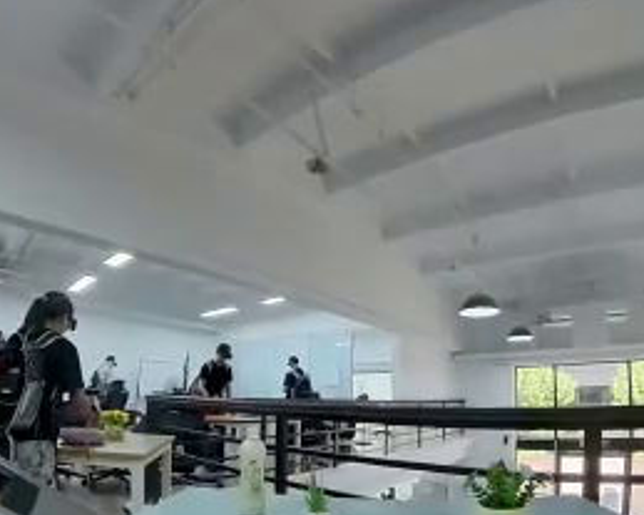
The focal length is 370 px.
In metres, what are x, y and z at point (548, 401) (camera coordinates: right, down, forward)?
(4.019, 2.385, 5.636)

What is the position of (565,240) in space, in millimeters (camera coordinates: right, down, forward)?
(3946, -428, 5571)

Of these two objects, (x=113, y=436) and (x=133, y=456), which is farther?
(x=113, y=436)

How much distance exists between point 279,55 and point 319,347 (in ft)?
13.374

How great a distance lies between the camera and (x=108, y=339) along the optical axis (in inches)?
214.30

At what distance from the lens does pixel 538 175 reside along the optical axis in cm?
466.8

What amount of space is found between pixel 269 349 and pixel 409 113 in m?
3.884

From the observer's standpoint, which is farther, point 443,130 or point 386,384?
point 386,384

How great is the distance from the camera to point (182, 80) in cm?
335.9

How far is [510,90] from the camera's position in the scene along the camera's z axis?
3511 mm

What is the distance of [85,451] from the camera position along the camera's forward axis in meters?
1.544

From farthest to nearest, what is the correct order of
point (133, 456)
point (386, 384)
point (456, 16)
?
point (386, 384) > point (456, 16) > point (133, 456)

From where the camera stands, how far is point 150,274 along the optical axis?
5.760 metres

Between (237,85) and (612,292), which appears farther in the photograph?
(612,292)

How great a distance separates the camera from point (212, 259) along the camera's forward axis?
3927mm

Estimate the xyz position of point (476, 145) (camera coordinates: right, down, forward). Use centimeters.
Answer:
(177.9, -136.0, 428.2)

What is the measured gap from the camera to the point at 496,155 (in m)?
4.405

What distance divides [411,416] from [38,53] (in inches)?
150.87

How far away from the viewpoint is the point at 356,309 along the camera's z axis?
18.146ft

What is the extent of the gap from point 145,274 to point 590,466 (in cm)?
610.0

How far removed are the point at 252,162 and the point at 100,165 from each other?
1705 mm

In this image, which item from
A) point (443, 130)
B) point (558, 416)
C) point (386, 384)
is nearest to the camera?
point (558, 416)

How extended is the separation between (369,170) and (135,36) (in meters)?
2.959
